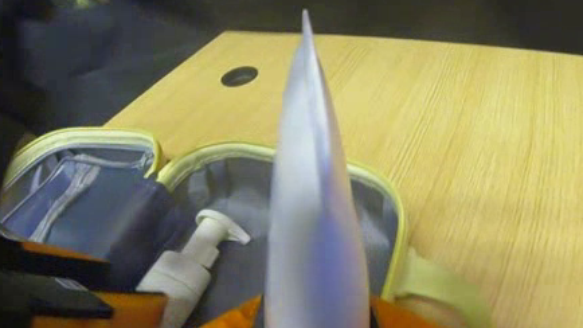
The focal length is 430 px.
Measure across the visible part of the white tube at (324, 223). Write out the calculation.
Physical size ≈ 2.3 cm
Edges: (270, 223), (357, 223)
Apparent size = 357 - 270 = 87 px
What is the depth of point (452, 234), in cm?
31.6
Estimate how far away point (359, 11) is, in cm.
55.1
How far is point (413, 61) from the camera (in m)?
0.530
